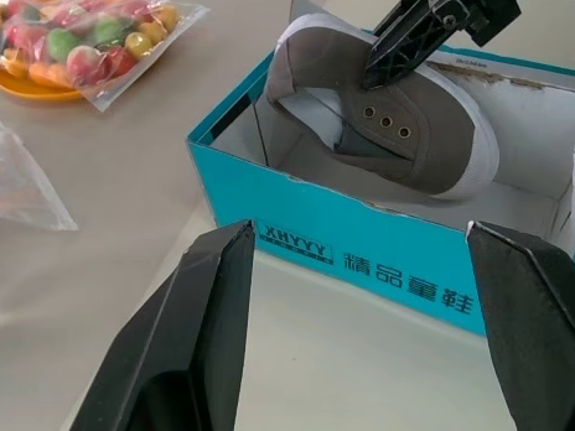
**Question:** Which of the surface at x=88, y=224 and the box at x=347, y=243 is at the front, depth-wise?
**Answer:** The box at x=347, y=243, it seems.

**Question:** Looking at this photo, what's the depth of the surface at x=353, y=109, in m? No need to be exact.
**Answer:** I'd say 0.26 m.

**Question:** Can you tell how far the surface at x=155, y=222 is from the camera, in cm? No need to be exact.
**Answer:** Roughly 34 cm from the viewpoint.

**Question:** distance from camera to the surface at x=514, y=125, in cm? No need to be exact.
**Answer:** It's 26 cm away.

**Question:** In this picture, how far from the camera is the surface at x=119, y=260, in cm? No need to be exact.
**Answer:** Roughly 32 cm.

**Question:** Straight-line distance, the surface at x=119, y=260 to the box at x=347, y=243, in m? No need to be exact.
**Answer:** Estimated: 0.16 m.

